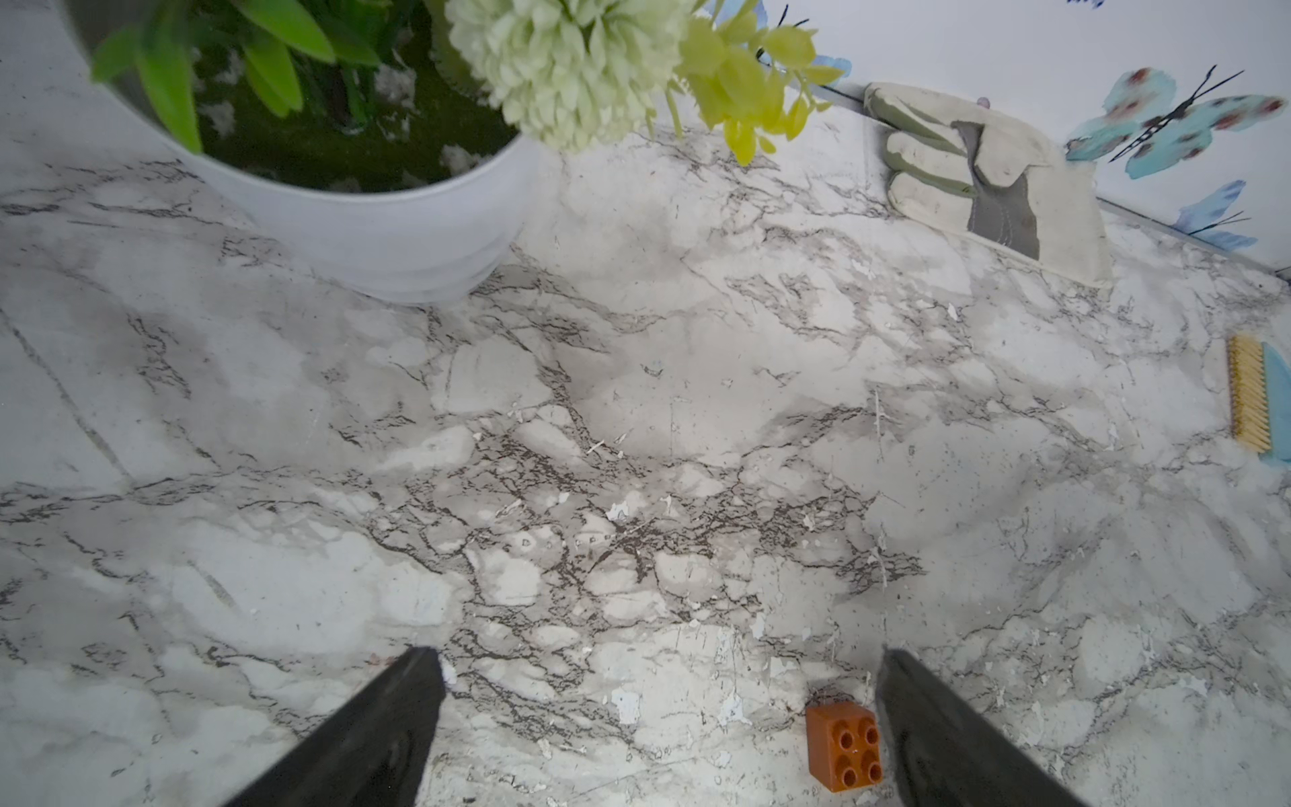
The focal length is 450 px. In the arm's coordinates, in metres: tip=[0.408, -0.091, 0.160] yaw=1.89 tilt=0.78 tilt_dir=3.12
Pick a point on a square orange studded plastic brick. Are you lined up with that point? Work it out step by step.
Square orange studded plastic brick: pixel (844, 766)
Spot straight below the gripper: (562, 591)
Error right in the picture: about 0.146 m
Error up in the picture: about -0.083 m
Picture right, in the arm's axes = (cos(yaw), sin(yaw)) = (cos(1.89), sin(1.89)) = (-0.314, 0.949)
Picture up, in the arm's axes = (-sin(yaw), cos(yaw)) = (-0.949, -0.314)
Move = error right * picture right + error up * picture up = 0.146 * (-0.314, 0.949) + (-0.083) * (-0.949, -0.314) = (0.033, 0.165) m
New position = tip + move = (0.408, -0.091) + (0.033, 0.165) = (0.441, 0.074) m
Length of the move = sqrt(0.033^2 + 0.165^2) = 0.168 m
Lined up (within 0.02 m)? 0.168 >= 0.02, so no
